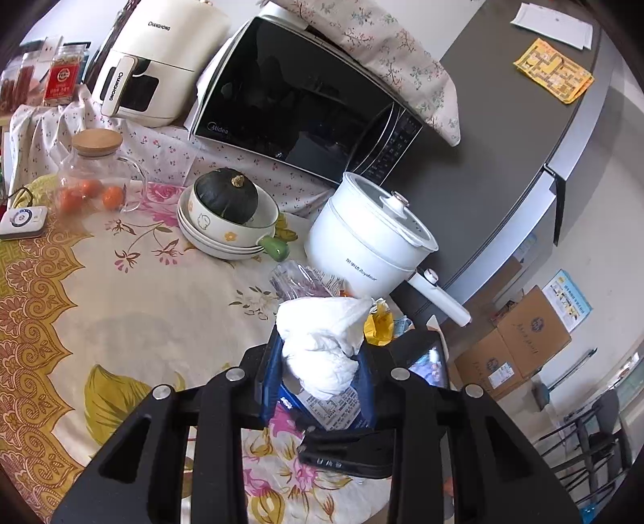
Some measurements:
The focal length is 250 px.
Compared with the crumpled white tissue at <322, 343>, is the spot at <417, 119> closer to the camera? no
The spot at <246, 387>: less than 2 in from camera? no
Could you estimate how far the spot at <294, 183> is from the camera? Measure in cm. roughly 55.9 cm
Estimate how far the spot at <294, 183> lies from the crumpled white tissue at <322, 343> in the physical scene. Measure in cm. roughly 51.8 cm
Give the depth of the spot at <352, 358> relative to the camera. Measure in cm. roughly 9.9 cm
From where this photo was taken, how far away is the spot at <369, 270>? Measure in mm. roughly 422 mm
